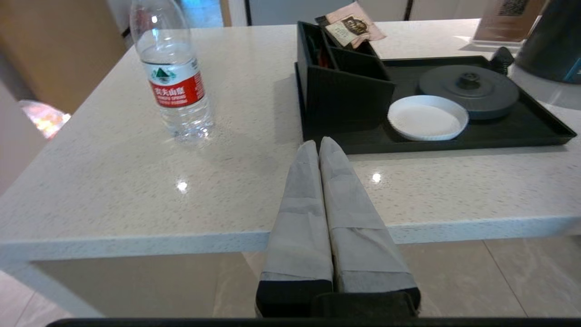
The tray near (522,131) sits 16 inches from the camera.
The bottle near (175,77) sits 12 inches from the camera.
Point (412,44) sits 25 inches from the camera.
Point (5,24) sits 51 inches from the camera.
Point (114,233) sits 12 inches from the camera.
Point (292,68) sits 22 inches from the camera.
